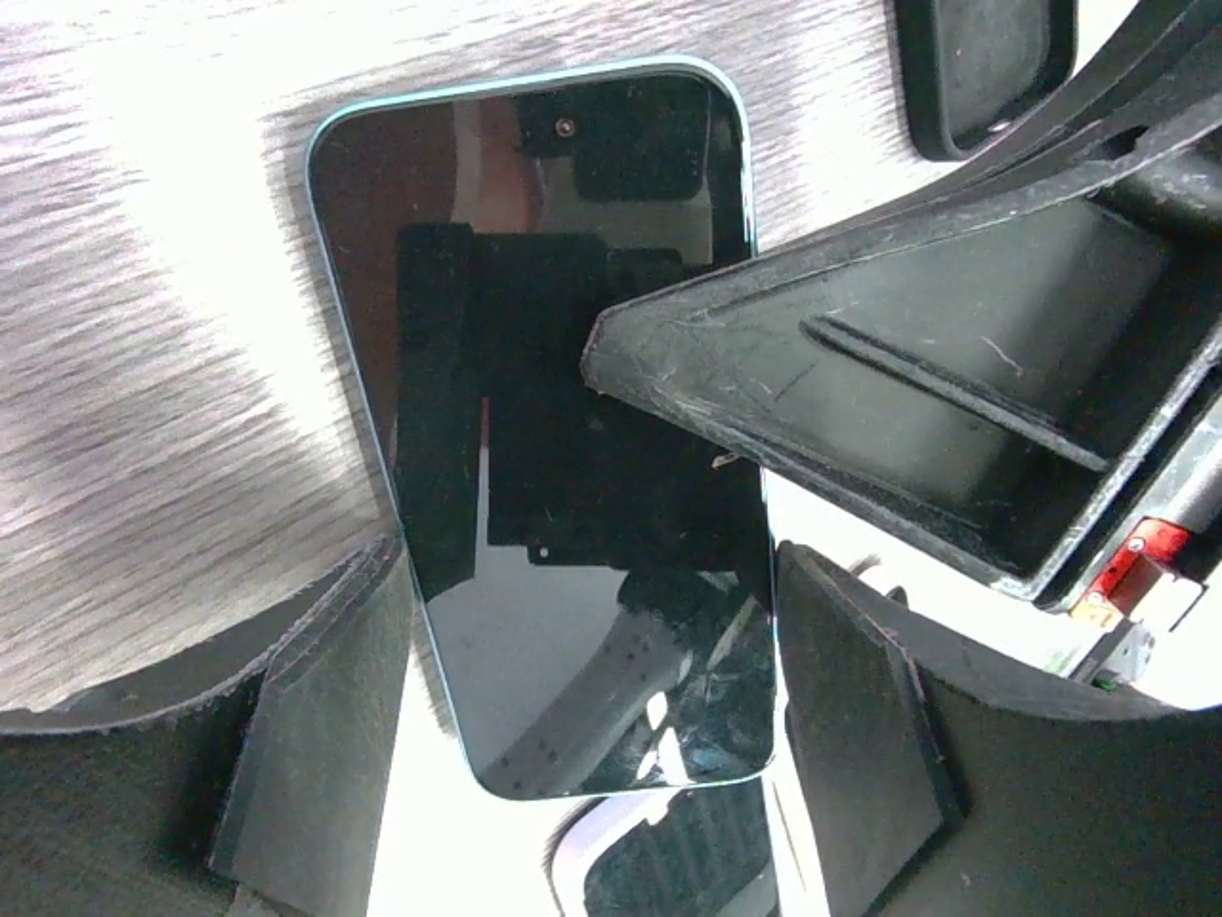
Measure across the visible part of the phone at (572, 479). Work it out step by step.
True span ≈ 13.8 cm
Edges: (516, 83), (617, 791)
Span in the image = √((617 − 516)² + (791 − 83)²) = 715 px
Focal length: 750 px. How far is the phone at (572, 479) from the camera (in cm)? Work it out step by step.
Distance = focal length × true span / span in the image = 750 × 13.8 / 715 = 14.5 cm
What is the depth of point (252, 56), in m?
0.116
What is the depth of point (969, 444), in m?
0.121
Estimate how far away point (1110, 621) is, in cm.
11.6
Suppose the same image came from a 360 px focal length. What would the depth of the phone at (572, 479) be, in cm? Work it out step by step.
Distance = focal length × true span / span in the image = 360 × 13.8 / 715 = 6.9 cm
